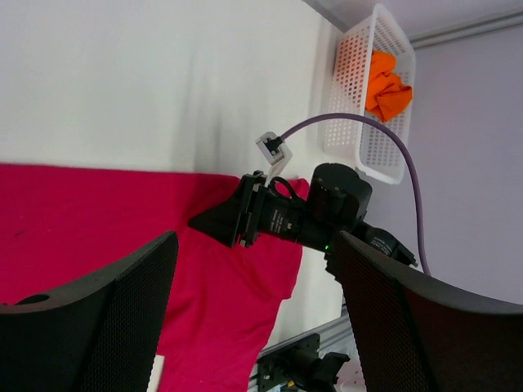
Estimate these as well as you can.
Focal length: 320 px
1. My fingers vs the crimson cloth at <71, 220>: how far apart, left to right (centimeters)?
Left: 21.6 centimeters.
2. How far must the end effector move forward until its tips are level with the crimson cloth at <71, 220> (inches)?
Roughly 5.3 inches.
